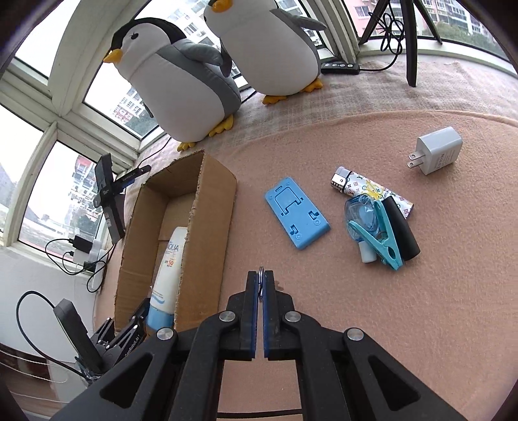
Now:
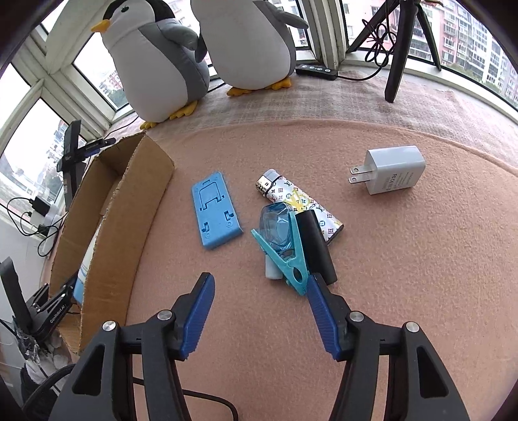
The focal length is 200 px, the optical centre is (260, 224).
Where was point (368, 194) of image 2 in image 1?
[423, 174]
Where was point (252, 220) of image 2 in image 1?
[336, 215]
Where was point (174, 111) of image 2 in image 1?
[212, 128]
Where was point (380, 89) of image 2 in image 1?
[401, 75]
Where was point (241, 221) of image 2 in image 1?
[326, 218]
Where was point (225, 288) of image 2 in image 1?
[325, 281]
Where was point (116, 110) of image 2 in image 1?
[140, 139]
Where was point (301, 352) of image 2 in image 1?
[401, 321]
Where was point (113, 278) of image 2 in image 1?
[202, 298]
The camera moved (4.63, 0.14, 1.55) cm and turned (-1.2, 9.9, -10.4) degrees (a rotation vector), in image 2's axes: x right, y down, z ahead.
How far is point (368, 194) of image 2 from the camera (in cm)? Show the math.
Match in image 1: (423, 174)
Lens distortion: too large to triangulate
Depth by eye: about 14.7 cm
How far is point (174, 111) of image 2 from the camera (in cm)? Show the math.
Match in image 1: (212, 128)
Lens distortion: too large to triangulate
Depth by eye: about 29.5 cm
